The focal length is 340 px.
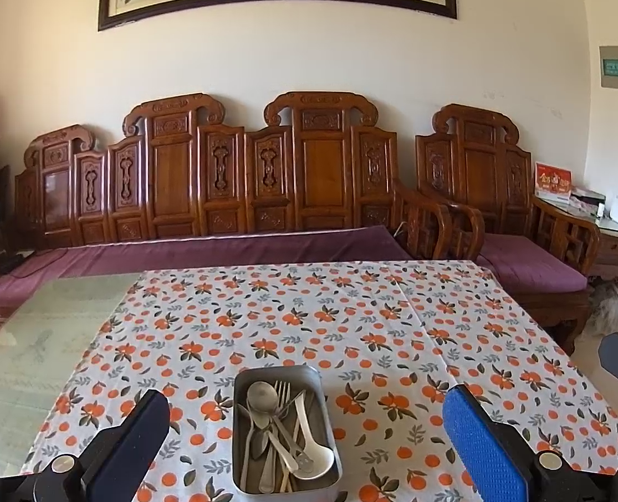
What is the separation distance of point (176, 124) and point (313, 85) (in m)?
0.67

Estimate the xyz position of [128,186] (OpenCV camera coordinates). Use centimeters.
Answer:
(-88.1, -34.2, 149.9)

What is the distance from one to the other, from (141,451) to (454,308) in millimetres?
755

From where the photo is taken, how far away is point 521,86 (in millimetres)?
1494

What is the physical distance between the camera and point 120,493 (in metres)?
0.06

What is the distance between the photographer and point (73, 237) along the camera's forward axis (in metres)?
1.51

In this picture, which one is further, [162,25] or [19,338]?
[162,25]

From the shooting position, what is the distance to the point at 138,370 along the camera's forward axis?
530 mm

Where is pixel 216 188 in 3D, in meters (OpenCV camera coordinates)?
(-0.425, -0.298, 1.527)

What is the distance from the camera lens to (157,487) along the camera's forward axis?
32.2 centimetres

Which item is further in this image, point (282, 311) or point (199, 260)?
point (199, 260)

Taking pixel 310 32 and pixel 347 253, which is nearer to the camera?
pixel 347 253

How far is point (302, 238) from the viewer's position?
1464mm

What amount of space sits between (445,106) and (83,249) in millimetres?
1929

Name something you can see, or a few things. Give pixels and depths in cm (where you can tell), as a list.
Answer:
- rectangular metal tin (327, 478)
- glass-topped table (24, 344)
- orange-print tablecloth (418, 338): 62.6 cm
- side cabinet (612, 234)

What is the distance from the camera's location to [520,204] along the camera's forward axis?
159.2cm

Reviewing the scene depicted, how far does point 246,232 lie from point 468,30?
158.9cm

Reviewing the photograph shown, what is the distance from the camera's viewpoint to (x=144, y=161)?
1.49 m
